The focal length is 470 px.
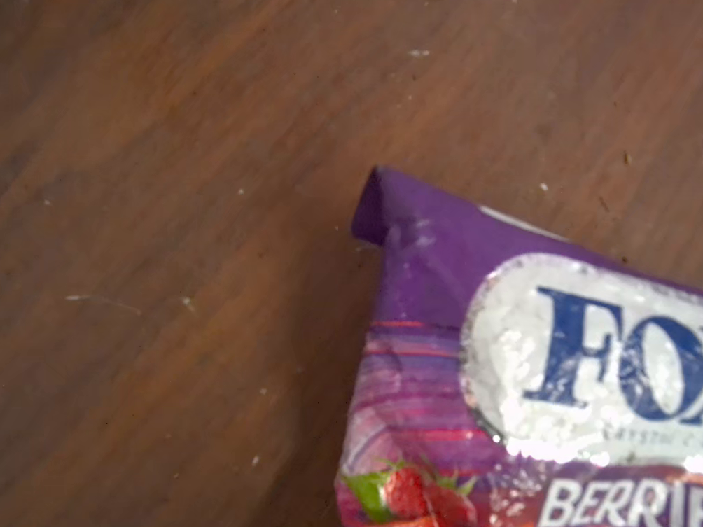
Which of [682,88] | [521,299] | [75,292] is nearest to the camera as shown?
[521,299]

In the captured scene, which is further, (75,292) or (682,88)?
(682,88)

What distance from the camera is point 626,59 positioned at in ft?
0.40

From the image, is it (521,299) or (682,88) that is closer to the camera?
(521,299)

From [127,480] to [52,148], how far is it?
6.4 cm

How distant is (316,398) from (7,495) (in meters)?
0.06

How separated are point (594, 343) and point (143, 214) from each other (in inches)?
3.67

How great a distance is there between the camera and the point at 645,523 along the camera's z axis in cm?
8.1

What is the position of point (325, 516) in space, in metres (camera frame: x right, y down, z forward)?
(-0.006, 0.054, 0.101)

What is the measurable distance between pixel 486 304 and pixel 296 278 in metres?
0.04

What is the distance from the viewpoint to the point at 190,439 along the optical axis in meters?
0.10

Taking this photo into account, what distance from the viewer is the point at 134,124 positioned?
0.11 m

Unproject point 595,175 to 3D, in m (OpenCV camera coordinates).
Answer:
(0.063, -0.021, 0.118)

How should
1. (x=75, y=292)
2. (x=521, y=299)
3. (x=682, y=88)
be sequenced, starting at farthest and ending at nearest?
(x=682, y=88) → (x=75, y=292) → (x=521, y=299)

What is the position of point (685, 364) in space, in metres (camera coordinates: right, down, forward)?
(0.066, 0.019, 0.084)

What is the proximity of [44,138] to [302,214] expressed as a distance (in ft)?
0.17

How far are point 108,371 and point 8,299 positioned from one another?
0.02m

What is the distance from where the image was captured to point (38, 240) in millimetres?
103

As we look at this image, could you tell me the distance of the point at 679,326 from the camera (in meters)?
0.09

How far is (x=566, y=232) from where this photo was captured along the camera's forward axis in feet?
0.38

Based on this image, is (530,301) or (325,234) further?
(325,234)

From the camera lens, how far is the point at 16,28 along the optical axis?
0.353 ft

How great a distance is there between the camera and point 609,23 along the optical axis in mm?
124
